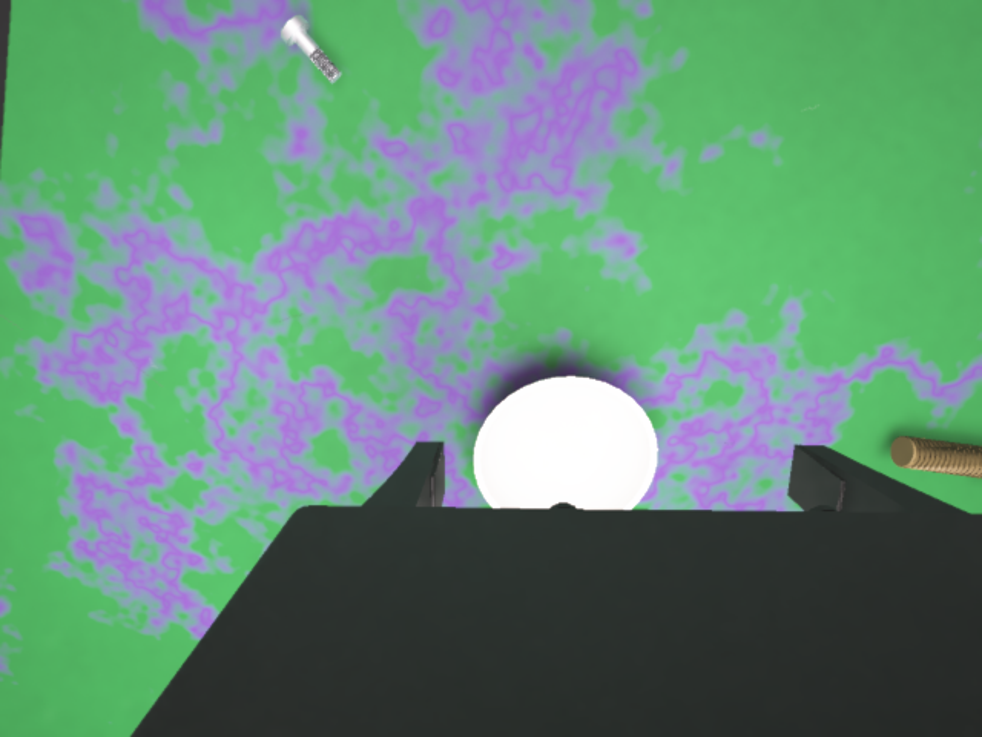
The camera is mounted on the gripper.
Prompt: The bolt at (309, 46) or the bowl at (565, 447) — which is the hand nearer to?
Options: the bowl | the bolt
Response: the bowl

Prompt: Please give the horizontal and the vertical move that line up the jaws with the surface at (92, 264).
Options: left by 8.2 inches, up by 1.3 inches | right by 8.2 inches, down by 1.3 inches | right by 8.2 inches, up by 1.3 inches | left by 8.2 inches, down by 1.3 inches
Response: left by 8.2 inches, up by 1.3 inches

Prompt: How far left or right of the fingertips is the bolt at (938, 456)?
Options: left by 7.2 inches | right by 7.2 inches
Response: right by 7.2 inches

